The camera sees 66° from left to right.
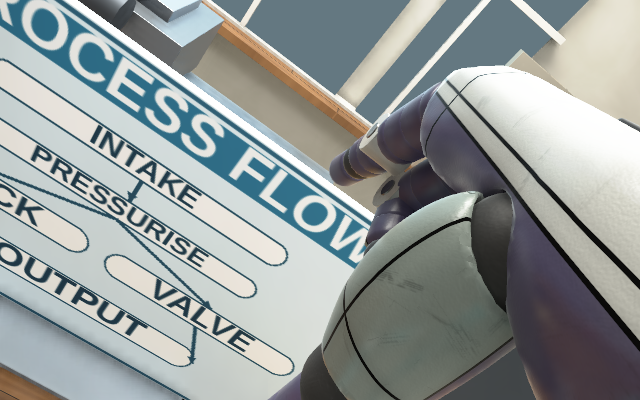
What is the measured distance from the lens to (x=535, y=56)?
271.4cm

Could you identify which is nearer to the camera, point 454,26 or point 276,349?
point 276,349

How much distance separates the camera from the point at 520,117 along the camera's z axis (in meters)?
0.090

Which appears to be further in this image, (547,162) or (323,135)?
(323,135)

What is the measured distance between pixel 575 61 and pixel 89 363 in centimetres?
276.5

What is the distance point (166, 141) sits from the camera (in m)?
0.669

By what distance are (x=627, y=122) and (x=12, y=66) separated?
73.5 centimetres

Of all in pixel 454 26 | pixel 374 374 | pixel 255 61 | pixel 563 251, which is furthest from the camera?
pixel 255 61

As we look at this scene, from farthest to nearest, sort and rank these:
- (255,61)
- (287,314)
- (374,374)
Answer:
(255,61) > (287,314) > (374,374)

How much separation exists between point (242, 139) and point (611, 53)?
269.9 centimetres

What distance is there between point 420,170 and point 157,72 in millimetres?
540

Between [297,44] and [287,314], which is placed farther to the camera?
[297,44]

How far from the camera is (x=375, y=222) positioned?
16.2cm

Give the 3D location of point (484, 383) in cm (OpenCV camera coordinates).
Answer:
(69.5, 77.5, 209.2)

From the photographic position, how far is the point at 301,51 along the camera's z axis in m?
2.801

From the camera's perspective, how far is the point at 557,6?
2.514m

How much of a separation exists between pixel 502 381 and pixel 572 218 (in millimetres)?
2198

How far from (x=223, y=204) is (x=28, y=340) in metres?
0.453

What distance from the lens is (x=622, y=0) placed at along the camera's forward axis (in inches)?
99.34

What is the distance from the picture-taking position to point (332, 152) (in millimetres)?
3168

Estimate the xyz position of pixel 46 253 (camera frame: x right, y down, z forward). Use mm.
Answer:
(-444, 87, 803)

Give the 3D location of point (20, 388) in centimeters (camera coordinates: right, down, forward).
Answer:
(-48.5, 30.5, 80.2)

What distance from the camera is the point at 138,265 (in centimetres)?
78.9
